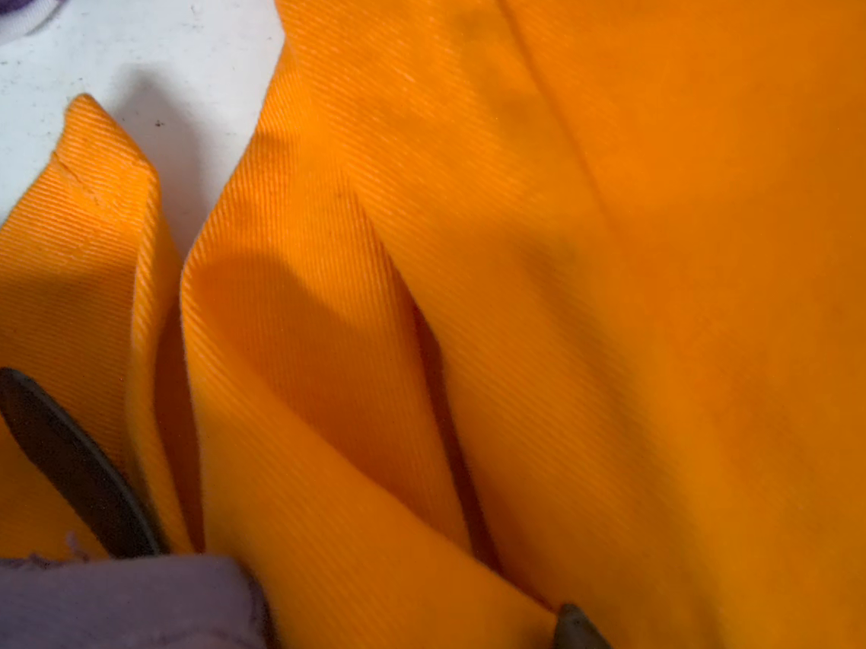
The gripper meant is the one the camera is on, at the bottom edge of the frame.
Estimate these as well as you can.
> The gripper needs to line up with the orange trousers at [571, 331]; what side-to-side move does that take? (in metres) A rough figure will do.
right by 0.03 metres
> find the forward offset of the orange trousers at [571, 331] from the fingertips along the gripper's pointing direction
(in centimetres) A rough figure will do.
2 centimetres
